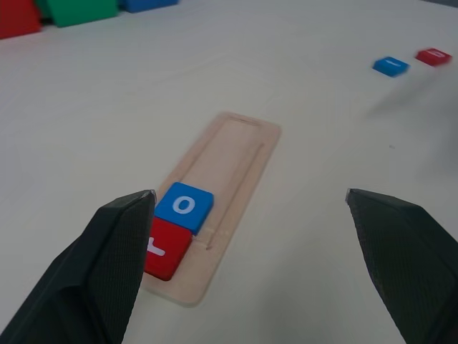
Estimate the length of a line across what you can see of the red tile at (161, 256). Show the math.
Real size: about 3.1 cm
Edges: (154, 276), (174, 224)
Size in pixels = sqrt((174 - 154)^2 + (276 - 224)^2) = 56 px
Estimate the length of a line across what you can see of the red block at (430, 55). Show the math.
Real size: about 3.4 cm
Edges: (420, 51), (446, 62)
Size in pixels = sqrt((446 - 420)^2 + (62 - 51)^2) = 28 px
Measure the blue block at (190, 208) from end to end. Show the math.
Real size: about 3.1 cm
Edges: (164, 195), (206, 216)
Size in pixels = sqrt((206 - 164)^2 + (216 - 195)^2) = 47 px
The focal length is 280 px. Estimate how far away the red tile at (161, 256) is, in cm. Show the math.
Depth = focal length * real size / size in pixels = 280 * 3.1 / 56 = 15.5 cm
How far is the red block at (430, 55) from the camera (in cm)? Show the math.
Depth = focal length * real size / size in pixels = 280 * 3.4 / 28 = 34.0 cm
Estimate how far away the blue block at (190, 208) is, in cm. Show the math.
Depth = focal length * real size / size in pixels = 280 * 3.1 / 47 = 18.5 cm
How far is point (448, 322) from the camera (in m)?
0.059
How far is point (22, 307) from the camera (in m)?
0.056
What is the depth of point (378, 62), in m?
0.338
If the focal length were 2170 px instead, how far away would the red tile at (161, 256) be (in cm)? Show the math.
Depth = focal length * real size / size in pixels = 2170 * 3.1 / 56 = 120.1 cm
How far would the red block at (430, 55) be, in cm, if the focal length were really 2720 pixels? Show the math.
Depth = focal length * real size / size in pixels = 2720 * 3.4 / 28 = 330.3 cm
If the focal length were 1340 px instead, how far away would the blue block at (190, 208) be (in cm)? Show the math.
Depth = focal length * real size / size in pixels = 1340 * 3.1 / 47 = 88.4 cm
